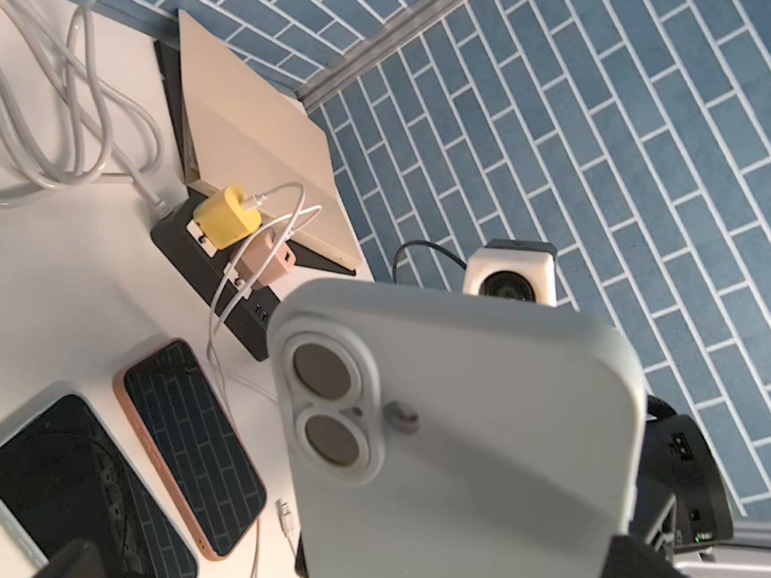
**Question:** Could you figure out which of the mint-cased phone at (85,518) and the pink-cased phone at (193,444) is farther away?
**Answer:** The pink-cased phone

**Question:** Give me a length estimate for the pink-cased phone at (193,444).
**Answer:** About 5.7 in

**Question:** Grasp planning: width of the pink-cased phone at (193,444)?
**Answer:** About 2.4 in

